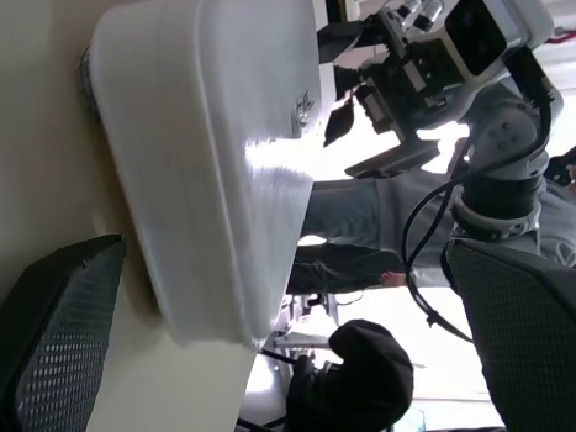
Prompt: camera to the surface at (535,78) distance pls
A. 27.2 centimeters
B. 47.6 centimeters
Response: A. 27.2 centimeters

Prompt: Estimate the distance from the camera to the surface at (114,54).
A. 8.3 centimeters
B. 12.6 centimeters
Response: A. 8.3 centimeters

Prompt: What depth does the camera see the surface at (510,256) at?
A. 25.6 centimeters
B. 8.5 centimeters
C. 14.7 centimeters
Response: B. 8.5 centimeters

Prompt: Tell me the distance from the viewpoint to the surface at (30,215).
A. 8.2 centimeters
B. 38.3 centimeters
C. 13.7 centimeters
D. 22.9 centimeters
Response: A. 8.2 centimeters

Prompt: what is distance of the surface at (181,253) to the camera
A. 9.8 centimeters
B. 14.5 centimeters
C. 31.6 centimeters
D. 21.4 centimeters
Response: A. 9.8 centimeters

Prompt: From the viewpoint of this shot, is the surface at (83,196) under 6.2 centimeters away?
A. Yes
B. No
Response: B. No

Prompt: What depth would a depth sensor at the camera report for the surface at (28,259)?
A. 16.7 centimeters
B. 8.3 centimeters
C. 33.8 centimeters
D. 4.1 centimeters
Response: B. 8.3 centimeters

